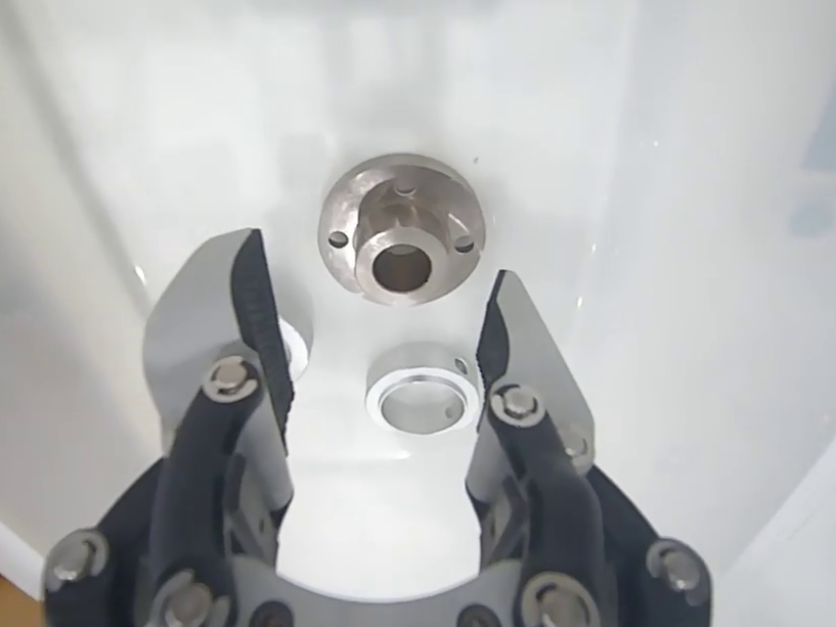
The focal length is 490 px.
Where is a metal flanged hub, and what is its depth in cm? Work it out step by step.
Pixel: (403, 231)
Edges: (319, 229), (484, 229)
Size in pixels = 484 - 319 = 165 px
True size: about 5.4 cm
Depth = focal length * true size / size in pixels = 490 * 5.4 / 165 = 16.0 cm
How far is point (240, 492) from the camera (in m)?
0.079
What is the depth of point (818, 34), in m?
0.126
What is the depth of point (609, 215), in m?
0.164
